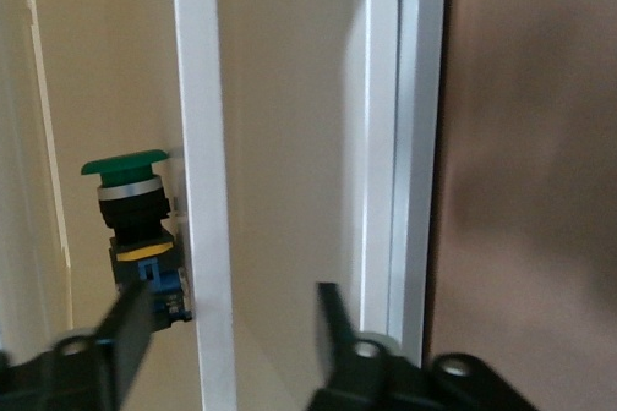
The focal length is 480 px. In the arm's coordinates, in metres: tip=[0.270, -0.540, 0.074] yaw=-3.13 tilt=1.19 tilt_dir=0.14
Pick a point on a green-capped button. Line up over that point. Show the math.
Green-capped button: at (130, 168)
Going straight down, the gripper lands at: (365, 288)
Error right in the picture ≈ -0.065 m
Error up in the picture ≈ 0.042 m
Picture right, in the arm's axes = (cos(yaw), sin(yaw)) = (cos(-3.13), sin(-3.13)) = (-1.000, -0.012)
Picture up, in the arm's axes = (-sin(yaw), cos(yaw)) = (0.012, -1.000)
Move = error right * picture right + error up * picture up = -0.065 * (-1.000, -0.012) + 0.042 * (0.012, -1.000) = (0.066, -0.041) m
New position = tip + move = (0.270, -0.540) + (0.066, -0.041) = (0.336, -0.581) m
Distance to move = sqrt(0.066^2 + (-0.041)^2) = 0.078 m
Lined up to begin with (within 0.02 m)? 0.078 >= 0.02, so no
